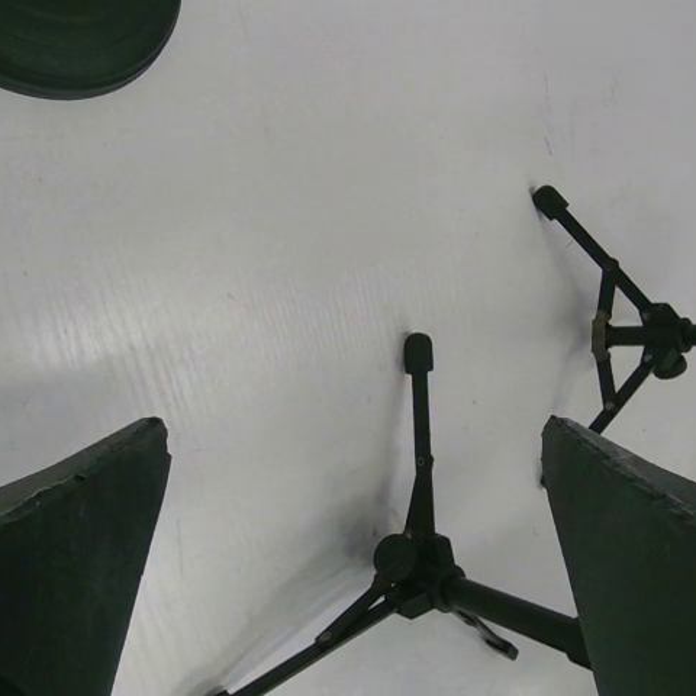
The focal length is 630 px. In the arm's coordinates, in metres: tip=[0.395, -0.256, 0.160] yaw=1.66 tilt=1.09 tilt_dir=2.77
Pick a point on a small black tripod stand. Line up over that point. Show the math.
Small black tripod stand: pixel (418, 586)
Going straight down, the gripper lands at: (142, 410)
Gap right in the picture ≈ 0.119 m
Gap up in the picture ≈ -0.085 m
Picture right, in the arm's axes = (cos(yaw), sin(yaw)) = (cos(1.66), sin(1.66)) = (-0.089, 0.996)
Picture up, in the arm's axes = (-sin(yaw), cos(yaw)) = (-0.996, -0.089)
Move = gap right × picture right + gap up × picture up = 0.119 × (-0.089, 0.996) + (-0.085) × (-0.996, -0.089) = (0.074, 0.126) m
New position = tip + move = (0.395, -0.256) + (0.074, 0.126) = (0.469, -0.130) m
Length of the move = √(0.074² + 0.126²) = 0.146 m
Lined up before the move (within 0.02 m)? 0.146 ≥ 0.02, so no
